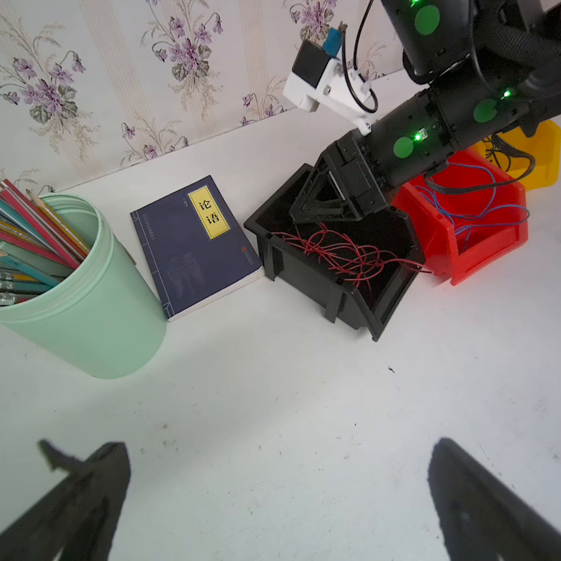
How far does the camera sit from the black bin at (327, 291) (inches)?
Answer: Approx. 12.9 inches.
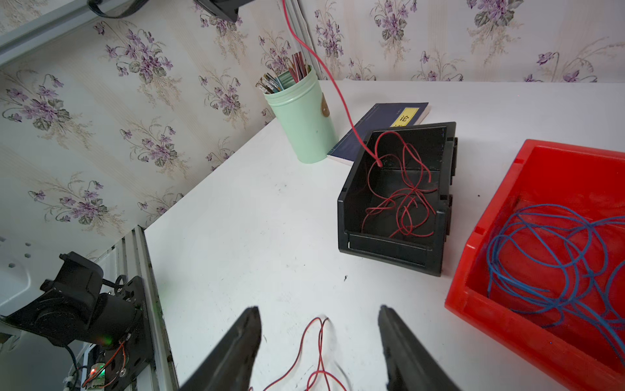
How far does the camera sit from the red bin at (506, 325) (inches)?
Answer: Approx. 7.0 inches.
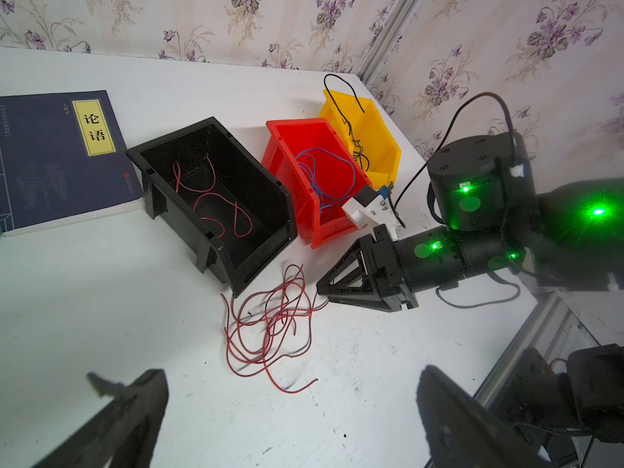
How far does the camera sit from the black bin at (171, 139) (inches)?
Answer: Approx. 11.9 inches.
